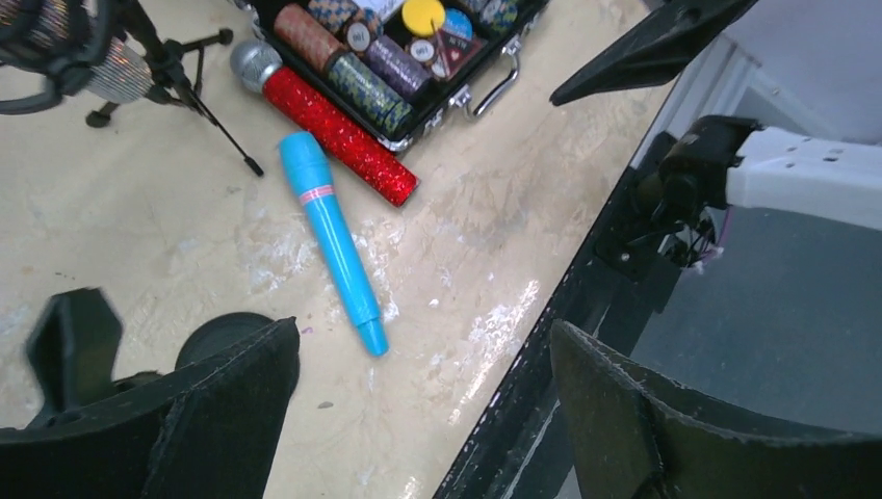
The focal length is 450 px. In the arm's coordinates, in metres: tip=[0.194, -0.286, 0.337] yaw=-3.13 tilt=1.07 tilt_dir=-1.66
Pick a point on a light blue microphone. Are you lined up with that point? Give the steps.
Light blue microphone: pixel (304, 161)
Where the gripper would land if it went straight down: (375, 342)
Offset right in the image ≈ -0.078 m
Offset up in the image ≈ 0.171 m
Image right, in the arm's axes = (cos(yaw), sin(yaw)) = (cos(-3.13), sin(-3.13)) = (-1.000, -0.012)
Image up, in the arm's axes = (-sin(yaw), cos(yaw)) = (0.012, -1.000)
Move = offset right × image right + offset up × image up = -0.078 × (-1.000, -0.012) + 0.171 × (0.012, -1.000) = (0.080, -0.170) m
New position = tip + move = (0.194, -0.286) + (0.080, -0.170) = (0.274, -0.456) m
Length of the move = √(0.080² + (-0.170)²) = 0.188 m
Lined up (within 0.02 m)? 0.188 ≥ 0.02, so no
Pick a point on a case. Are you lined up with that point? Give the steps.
Case: pixel (445, 98)
Where the gripper would land if it went straight down: (375, 342)
Offset right in the image ≈ 0.063 m
Offset up in the image ≈ 0.260 m
Image right, in the arm's axes = (cos(yaw), sin(yaw)) = (cos(-3.13), sin(-3.13)) = (-1.000, -0.012)
Image up, in the arm's axes = (-sin(yaw), cos(yaw)) = (0.012, -1.000)
Move = offset right × image right + offset up × image up = 0.063 × (-1.000, -0.012) + 0.260 × (0.012, -1.000) = (-0.060, -0.261) m
New position = tip + move = (0.194, -0.286) + (-0.060, -0.261) = (0.134, -0.547) m
Length of the move = √((-0.060)² + (-0.261)²) = 0.268 m
Lined up (within 0.02 m)? 0.268 ≥ 0.02, so no
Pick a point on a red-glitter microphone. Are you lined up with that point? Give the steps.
Red-glitter microphone: pixel (270, 80)
Where the gripper would land if it went straight down: (375, 342)
Offset right in the image ≈ -0.117 m
Offset up in the image ≈ 0.256 m
Image right, in the arm's axes = (cos(yaw), sin(yaw)) = (cos(-3.13), sin(-3.13)) = (-1.000, -0.012)
Image up, in the arm's axes = (-sin(yaw), cos(yaw)) = (0.012, -1.000)
Move = offset right × image right + offset up × image up = -0.117 × (-1.000, -0.012) + 0.256 × (0.012, -1.000) = (0.120, -0.255) m
New position = tip + move = (0.194, -0.286) + (0.120, -0.255) = (0.314, -0.541) m
Length of the move = √(0.120² + (-0.255)²) = 0.282 m
Lined up (within 0.02 m)? 0.282 ≥ 0.02, so no
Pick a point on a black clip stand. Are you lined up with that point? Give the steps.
Black clip stand: pixel (163, 56)
Where the gripper would land if it went straight down: (375, 342)
Offset right in the image ≈ -0.189 m
Offset up in the image ≈ 0.229 m
Image right, in the arm's axes = (cos(yaw), sin(yaw)) = (cos(-3.13), sin(-3.13)) = (-1.000, -0.012)
Image up, in the arm's axes = (-sin(yaw), cos(yaw)) = (0.012, -1.000)
Move = offset right × image right + offset up × image up = -0.189 × (-1.000, -0.012) + 0.229 × (0.012, -1.000) = (0.192, -0.227) m
New position = tip + move = (0.194, -0.286) + (0.192, -0.227) = (0.386, -0.513) m
Length of the move = √(0.192² + (-0.227)²) = 0.297 m
Lined up (within 0.02 m)? 0.297 ≥ 0.02, so no
